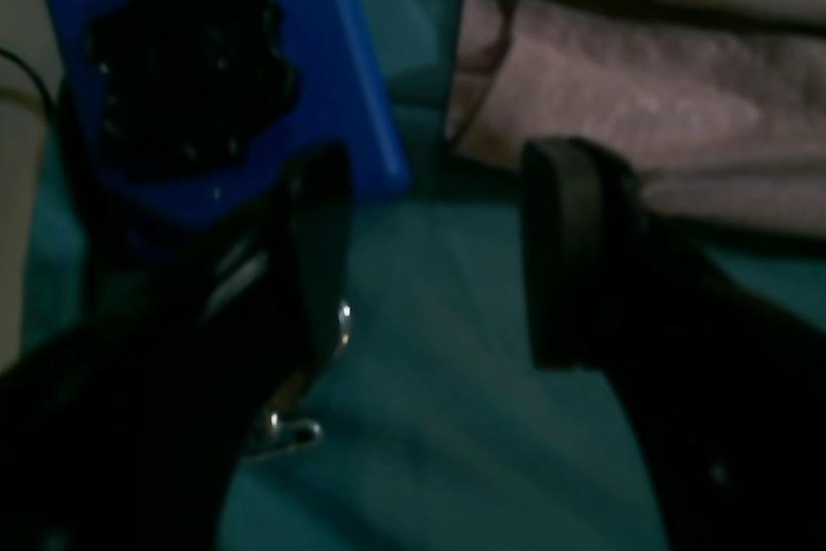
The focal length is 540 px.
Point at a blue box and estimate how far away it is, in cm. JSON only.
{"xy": [206, 39], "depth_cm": 16.0}
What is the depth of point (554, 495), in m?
0.19
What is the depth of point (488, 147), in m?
0.17
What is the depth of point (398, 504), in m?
0.19
